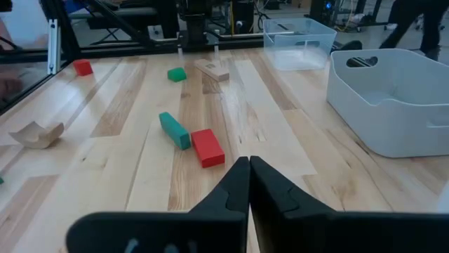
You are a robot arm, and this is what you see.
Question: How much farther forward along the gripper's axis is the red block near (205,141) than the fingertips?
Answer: about 18.4 cm

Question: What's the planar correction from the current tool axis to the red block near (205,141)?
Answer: 4.1 cm to the left and 7.0 cm down

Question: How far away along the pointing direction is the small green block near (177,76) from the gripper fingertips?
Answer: about 41.9 cm

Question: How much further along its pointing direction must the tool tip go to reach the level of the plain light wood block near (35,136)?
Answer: about 19.6 cm

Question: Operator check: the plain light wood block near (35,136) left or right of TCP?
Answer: left

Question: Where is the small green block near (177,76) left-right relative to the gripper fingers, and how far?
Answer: 12.4 cm to the left

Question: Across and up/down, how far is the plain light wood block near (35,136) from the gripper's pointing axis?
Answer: 28.5 cm to the left and 6.9 cm down

